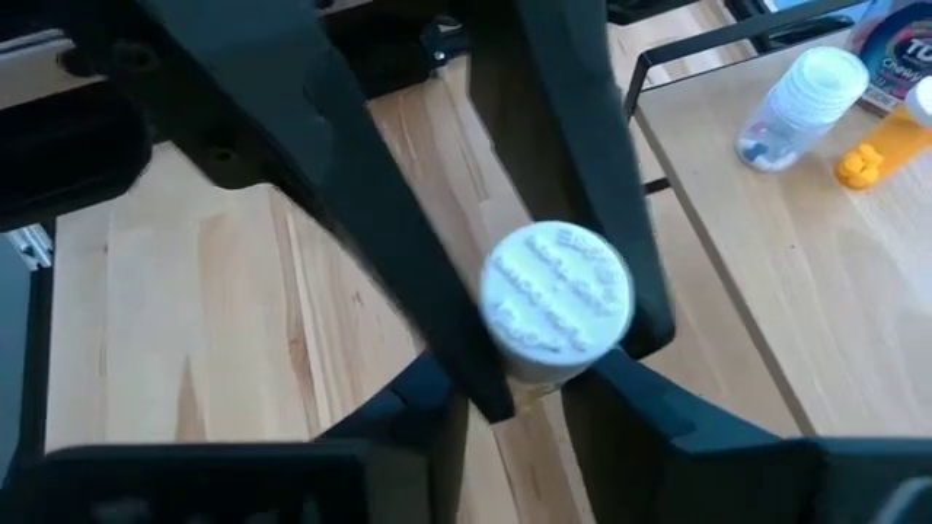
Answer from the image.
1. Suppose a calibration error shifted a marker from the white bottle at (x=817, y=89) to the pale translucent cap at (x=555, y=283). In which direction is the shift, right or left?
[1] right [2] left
[2] left
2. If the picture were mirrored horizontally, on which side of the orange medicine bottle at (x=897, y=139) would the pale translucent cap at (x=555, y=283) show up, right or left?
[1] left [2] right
[2] right
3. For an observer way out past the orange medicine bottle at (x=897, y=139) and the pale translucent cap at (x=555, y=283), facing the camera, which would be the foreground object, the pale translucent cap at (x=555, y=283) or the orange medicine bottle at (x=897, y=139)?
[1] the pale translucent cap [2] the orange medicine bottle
[2] the orange medicine bottle
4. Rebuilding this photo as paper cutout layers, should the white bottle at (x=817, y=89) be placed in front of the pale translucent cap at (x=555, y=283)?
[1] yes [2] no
[2] no
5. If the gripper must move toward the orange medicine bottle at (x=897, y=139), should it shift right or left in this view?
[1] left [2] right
[2] right
